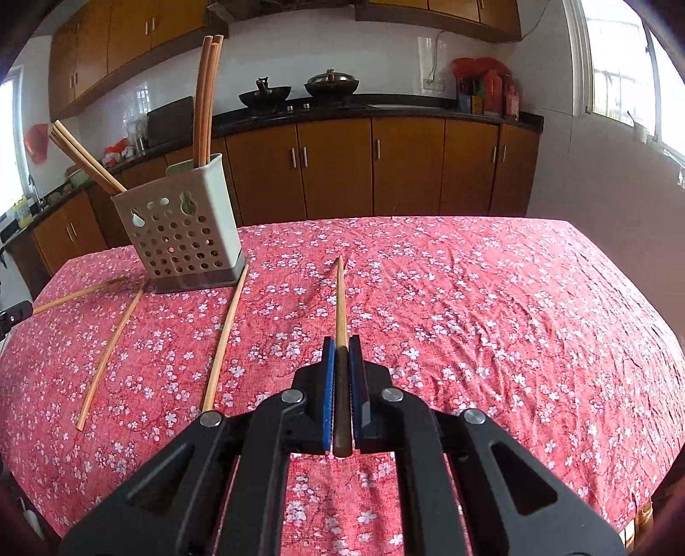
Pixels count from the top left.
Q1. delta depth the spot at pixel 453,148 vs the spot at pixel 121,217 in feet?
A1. 3.5 feet.

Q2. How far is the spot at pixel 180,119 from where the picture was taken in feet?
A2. 4.5 feet.

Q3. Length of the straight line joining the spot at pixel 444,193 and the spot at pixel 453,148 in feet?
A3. 1.0 feet.

